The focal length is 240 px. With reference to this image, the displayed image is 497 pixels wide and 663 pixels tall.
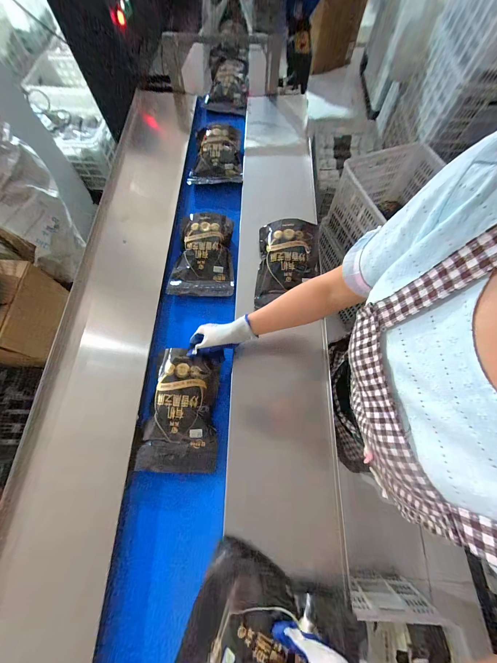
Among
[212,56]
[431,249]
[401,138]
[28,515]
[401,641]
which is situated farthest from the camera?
[401,138]

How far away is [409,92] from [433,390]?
159.9cm

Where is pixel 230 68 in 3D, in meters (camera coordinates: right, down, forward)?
(-0.069, -0.983, 0.910)

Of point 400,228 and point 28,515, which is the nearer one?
point 400,228

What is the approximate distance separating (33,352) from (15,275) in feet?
1.07

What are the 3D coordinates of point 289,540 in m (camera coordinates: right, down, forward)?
(0.114, 0.576, 0.670)

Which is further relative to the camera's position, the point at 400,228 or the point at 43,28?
the point at 43,28

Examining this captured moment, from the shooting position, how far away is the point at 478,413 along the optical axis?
0.18 m

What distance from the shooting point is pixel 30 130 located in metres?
1.22

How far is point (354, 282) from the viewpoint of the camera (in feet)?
1.16

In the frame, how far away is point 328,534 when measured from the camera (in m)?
0.69

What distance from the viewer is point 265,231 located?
2.154 feet

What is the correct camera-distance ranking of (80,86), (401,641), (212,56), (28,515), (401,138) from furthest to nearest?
1. (80,86)
2. (401,138)
3. (212,56)
4. (401,641)
5. (28,515)

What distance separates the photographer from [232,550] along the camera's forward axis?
0.43m

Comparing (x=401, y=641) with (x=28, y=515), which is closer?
(x=28, y=515)

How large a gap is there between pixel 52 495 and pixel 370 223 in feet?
4.51

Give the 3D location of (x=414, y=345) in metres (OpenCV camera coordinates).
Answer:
(0.155, 0.013, 0.227)

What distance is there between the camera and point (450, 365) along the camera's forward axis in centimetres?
19.7

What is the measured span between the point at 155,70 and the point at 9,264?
0.95 m

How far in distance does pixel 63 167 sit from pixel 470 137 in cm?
205.0

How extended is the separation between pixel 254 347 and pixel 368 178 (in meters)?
0.98

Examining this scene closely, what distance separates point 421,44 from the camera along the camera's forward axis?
109.2 cm

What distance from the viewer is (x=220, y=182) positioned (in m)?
0.76
